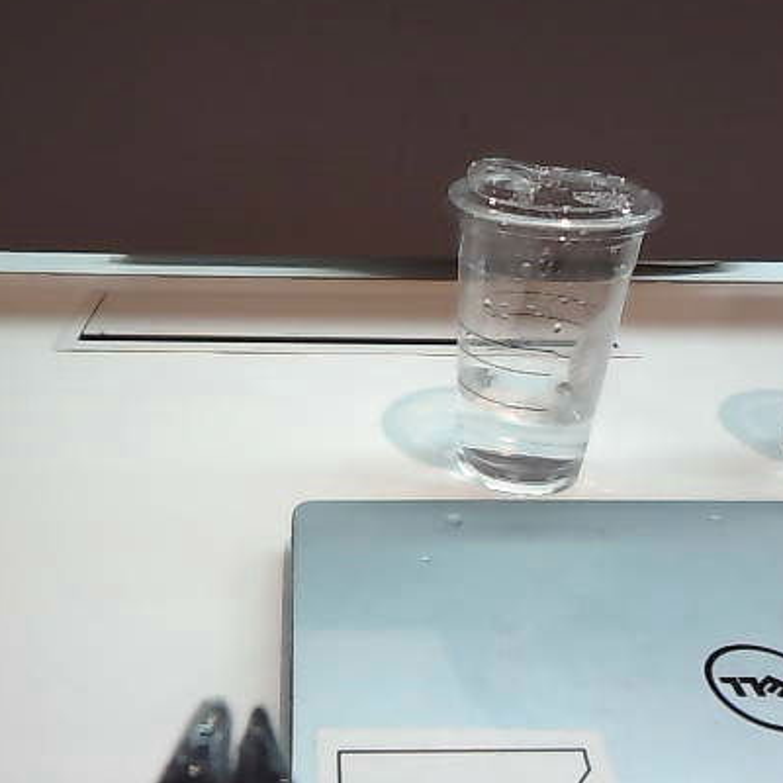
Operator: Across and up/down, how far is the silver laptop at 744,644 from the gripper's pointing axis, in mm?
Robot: Right: 161 mm; down: 163 mm
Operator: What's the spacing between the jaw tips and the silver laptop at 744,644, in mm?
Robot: 289 mm
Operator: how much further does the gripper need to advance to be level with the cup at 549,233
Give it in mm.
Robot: 306 mm
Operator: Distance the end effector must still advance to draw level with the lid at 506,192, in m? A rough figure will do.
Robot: 0.34 m
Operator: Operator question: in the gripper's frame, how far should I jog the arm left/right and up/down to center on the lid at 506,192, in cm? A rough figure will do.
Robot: Right: 9 cm; down: 4 cm
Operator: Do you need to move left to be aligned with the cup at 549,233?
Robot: No
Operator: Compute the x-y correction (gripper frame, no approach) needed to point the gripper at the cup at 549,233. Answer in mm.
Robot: Right: 104 mm; down: 52 mm
